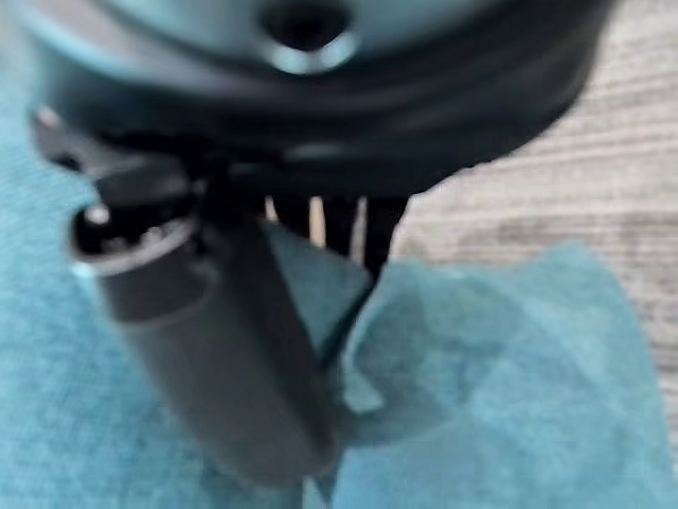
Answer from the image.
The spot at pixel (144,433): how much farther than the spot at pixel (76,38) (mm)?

44

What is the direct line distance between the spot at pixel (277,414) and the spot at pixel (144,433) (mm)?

37

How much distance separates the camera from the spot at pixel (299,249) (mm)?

106

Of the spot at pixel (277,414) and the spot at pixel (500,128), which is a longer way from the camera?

spot at pixel (277,414)

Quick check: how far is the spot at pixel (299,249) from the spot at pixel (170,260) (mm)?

46

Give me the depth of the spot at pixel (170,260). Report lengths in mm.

66

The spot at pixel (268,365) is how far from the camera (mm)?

84

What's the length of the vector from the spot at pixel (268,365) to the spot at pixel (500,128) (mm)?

75

